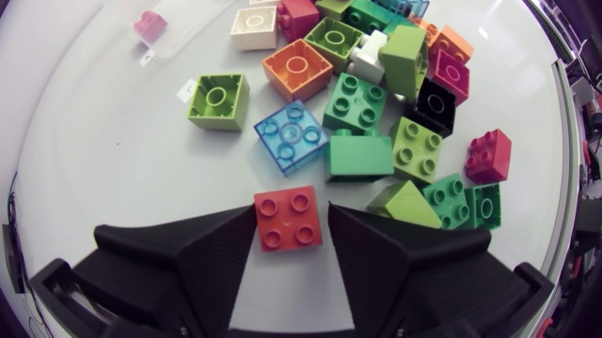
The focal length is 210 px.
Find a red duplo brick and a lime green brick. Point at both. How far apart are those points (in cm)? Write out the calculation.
Red duplo brick: pixel (289, 230), depth ≈ 10.2 cm
Lime green brick: pixel (220, 99), depth ≈ 13.1 cm
Difference in the image plane ≈ 8.7 cm
Depth difference = 13.1 - 10.2 = 2.9 cm
Straight-line distance = √(difference in the image plane² + depth difference²) = √(8.7² + 2.9²) = 9.2 cm
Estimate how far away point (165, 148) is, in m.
0.139
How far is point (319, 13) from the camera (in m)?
0.132
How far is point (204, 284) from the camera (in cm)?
4.9
